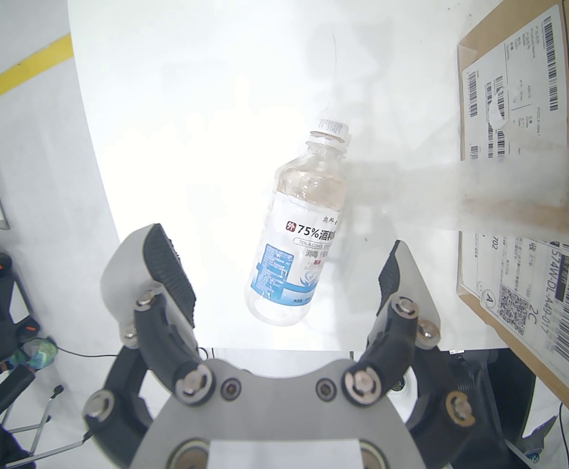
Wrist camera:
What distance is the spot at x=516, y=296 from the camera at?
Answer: Roughly 14.4 centimeters.
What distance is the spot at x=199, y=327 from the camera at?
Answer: Roughly 29.7 centimeters.
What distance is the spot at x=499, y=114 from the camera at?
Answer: Roughly 13.9 centimeters.
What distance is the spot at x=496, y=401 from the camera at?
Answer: Roughly 58.5 centimeters.
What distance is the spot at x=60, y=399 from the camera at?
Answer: Roughly 144.2 centimeters.
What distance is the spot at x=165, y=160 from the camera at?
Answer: Roughly 23.9 centimeters.
